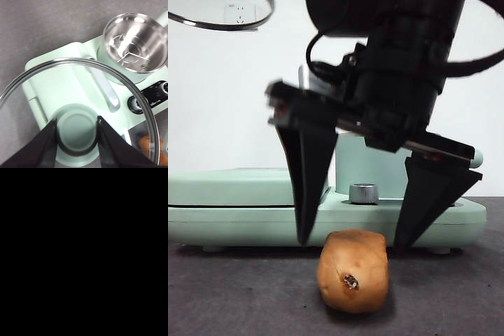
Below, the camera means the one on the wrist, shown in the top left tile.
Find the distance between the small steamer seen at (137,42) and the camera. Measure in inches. Approx. 16.9in.
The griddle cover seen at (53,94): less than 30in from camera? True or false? True.
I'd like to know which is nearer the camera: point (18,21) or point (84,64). Point (84,64).
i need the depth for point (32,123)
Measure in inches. Approx. 16.6in.
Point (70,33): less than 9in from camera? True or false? False.
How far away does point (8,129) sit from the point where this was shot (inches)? Approx. 16.1in.
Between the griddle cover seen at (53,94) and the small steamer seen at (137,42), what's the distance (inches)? Approx. 10.1in.
